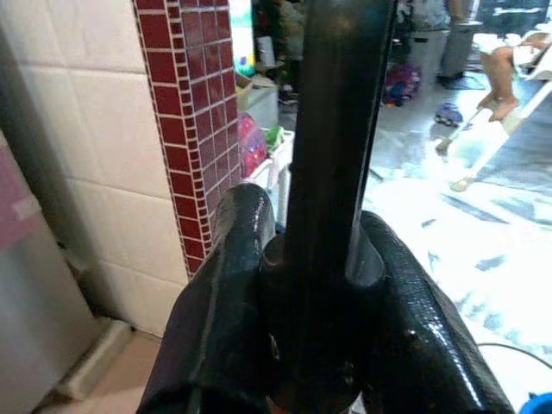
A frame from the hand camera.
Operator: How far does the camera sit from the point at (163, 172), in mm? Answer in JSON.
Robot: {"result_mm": 623}
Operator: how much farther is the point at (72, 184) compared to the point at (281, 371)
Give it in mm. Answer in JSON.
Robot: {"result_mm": 702}
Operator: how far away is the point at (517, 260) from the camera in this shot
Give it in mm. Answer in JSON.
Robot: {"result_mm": 1184}
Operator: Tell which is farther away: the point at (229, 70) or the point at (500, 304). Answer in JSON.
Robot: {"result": "point at (500, 304)"}
